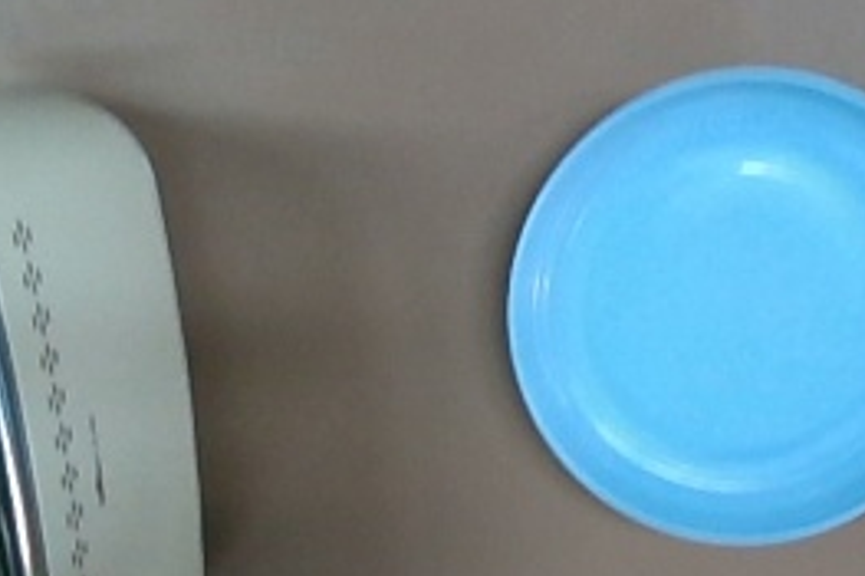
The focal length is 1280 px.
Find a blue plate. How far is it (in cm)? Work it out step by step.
Location: (748, 271)
Edges: (748, 70), (748, 541)
Size in pixels = 541 − 70 = 471 px
Physical size ≈ 20.1 cm
Distance = focal length × physical size ÷ size in pixels = 1280 × 20.1 ÷ 471 = 54.6 cm
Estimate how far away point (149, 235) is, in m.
0.51
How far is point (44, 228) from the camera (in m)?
0.41
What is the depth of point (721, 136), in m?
0.53
